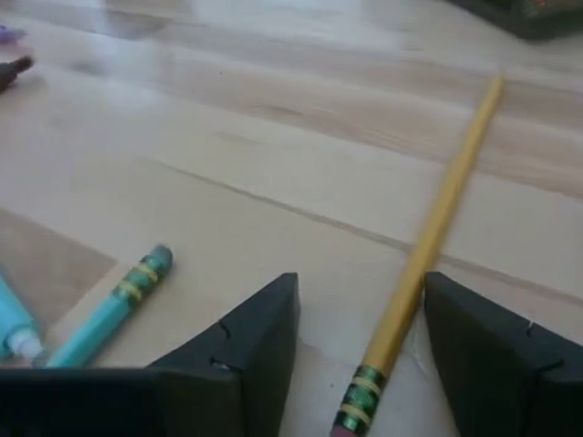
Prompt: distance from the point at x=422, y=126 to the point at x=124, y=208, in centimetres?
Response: 12.5 cm

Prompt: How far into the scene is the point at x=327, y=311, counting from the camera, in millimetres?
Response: 110 mm

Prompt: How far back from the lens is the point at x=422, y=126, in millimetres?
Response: 170 mm

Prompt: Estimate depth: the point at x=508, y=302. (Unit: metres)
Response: 0.107 m

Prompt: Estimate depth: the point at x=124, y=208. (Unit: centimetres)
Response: 14.7 cm

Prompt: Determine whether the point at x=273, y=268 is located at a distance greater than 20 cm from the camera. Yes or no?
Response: No

